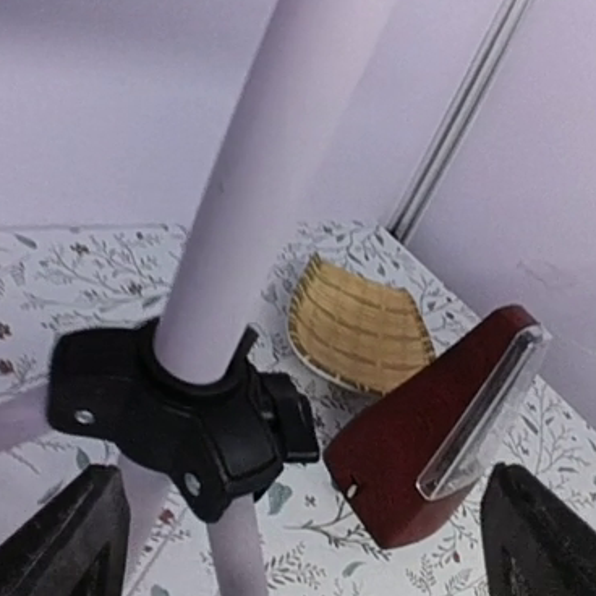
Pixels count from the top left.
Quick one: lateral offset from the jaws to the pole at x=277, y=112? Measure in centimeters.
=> left 0.5 centimeters
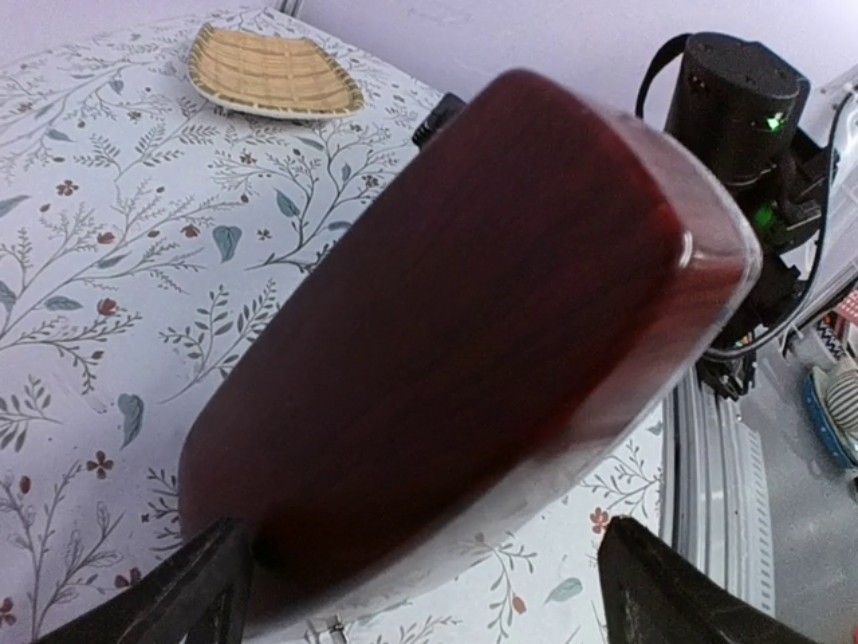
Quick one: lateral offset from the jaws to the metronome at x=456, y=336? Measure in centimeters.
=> right 0.5 centimeters
